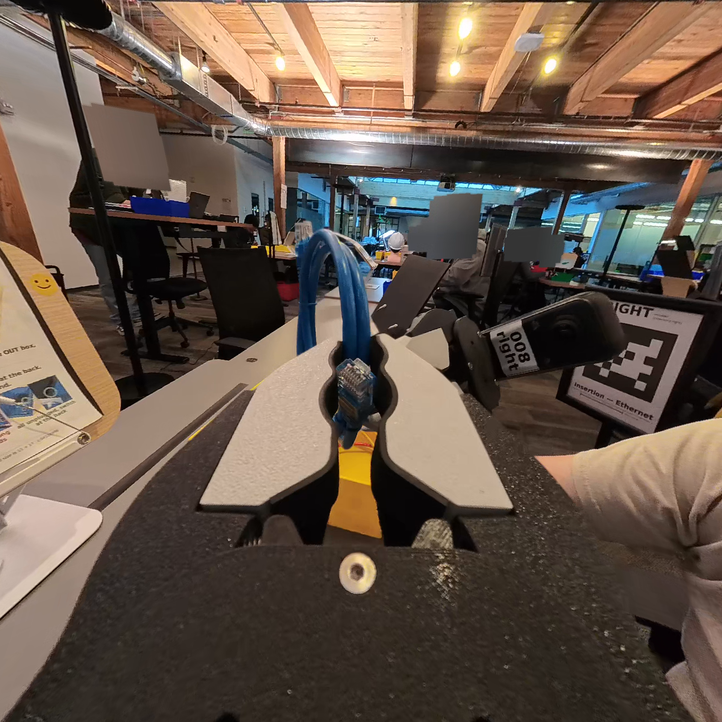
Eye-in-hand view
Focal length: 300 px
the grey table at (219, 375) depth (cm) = 82
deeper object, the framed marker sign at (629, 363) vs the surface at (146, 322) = surface at (146, 322)
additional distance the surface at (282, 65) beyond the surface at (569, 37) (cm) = 114
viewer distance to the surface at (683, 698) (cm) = 33
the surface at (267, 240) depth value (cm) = 414
